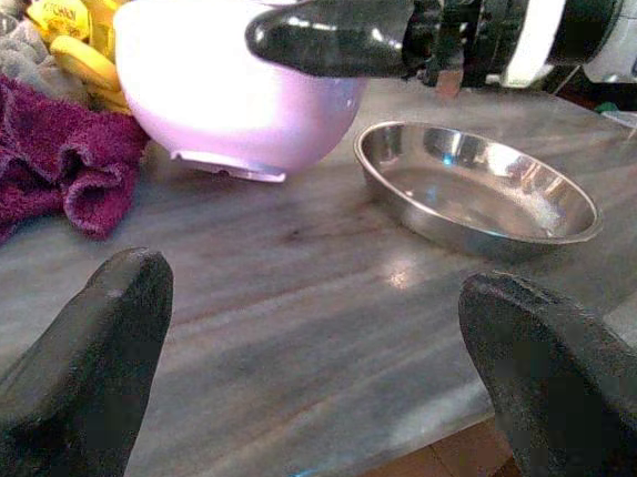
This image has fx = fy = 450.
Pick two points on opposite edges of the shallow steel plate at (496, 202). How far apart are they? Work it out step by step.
True size: about 14.3 cm
Opposite edges: (356, 156), (595, 236)
Size in the image = sqrt((595 - 356)^2 + (236 - 156)^2) = 252 px
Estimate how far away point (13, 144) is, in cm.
22.0
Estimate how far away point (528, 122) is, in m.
0.538
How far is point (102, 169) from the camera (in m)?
0.229
